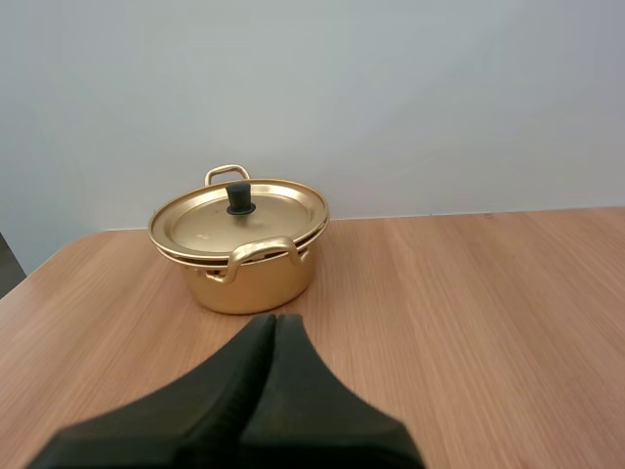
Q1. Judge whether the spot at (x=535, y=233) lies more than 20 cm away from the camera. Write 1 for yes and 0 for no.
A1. 1

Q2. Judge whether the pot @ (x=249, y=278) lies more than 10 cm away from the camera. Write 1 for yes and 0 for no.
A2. 1

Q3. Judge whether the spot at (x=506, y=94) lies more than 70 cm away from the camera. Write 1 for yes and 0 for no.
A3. 0

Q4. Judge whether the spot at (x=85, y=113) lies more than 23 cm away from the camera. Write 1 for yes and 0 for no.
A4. 1

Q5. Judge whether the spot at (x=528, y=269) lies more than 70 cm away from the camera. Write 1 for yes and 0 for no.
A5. 0

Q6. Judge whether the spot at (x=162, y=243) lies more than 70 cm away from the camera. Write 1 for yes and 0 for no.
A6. 0

